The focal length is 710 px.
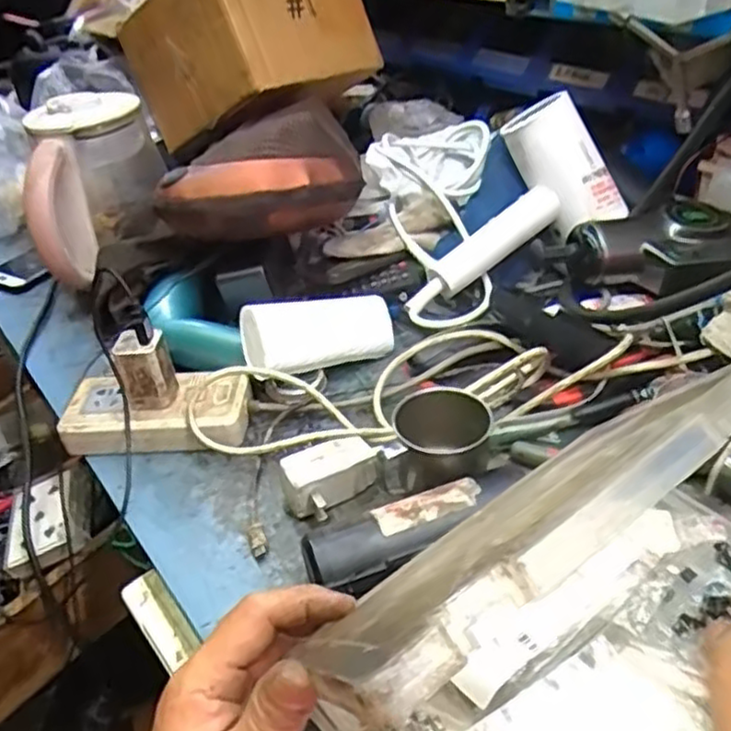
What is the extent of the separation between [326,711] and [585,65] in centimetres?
75.7

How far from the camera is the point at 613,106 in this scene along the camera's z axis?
80.2 centimetres

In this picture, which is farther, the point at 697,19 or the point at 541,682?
the point at 697,19

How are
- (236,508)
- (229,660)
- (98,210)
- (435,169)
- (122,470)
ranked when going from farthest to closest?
(98,210) > (435,169) > (122,470) > (236,508) > (229,660)

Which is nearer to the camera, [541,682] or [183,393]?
[541,682]

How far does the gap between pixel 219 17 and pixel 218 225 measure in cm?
25.0

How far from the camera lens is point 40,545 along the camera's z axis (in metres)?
0.627

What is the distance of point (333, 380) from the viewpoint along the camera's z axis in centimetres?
65.2

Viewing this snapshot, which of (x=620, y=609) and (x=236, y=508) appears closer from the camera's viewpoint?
(x=620, y=609)

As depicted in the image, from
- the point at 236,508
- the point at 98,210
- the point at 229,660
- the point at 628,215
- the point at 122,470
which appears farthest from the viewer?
the point at 98,210

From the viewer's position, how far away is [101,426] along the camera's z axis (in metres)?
0.581

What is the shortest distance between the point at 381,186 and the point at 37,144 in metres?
0.363

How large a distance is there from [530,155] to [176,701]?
22.18 inches

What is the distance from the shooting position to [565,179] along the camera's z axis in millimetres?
675

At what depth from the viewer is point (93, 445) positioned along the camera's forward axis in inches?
23.03

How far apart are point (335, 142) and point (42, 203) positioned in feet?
1.046

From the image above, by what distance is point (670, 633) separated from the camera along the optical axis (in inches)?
13.50

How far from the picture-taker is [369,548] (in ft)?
1.424

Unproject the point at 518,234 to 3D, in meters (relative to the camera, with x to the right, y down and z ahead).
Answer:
(0.147, -0.126, 0.681)

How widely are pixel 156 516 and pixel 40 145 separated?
0.395 meters

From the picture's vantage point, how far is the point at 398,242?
2.373 feet

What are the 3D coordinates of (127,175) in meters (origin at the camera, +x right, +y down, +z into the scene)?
(-0.306, -0.245, 0.913)

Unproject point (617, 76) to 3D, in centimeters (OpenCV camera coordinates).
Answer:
(27.2, -31.2, 76.8)
